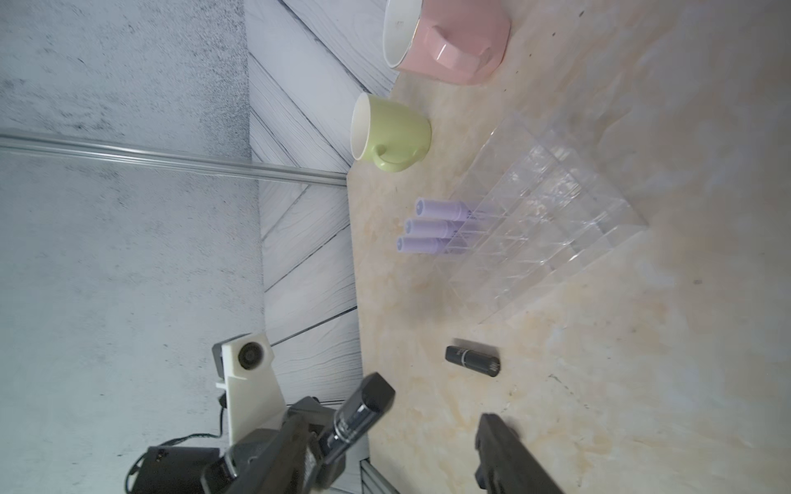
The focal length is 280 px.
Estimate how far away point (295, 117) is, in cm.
59.7
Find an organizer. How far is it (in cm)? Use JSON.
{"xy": [550, 217], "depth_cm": 23.9}
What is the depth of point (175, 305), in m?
0.595
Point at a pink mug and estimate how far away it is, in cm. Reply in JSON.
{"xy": [446, 38], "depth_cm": 23.7}
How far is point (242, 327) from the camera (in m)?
0.643
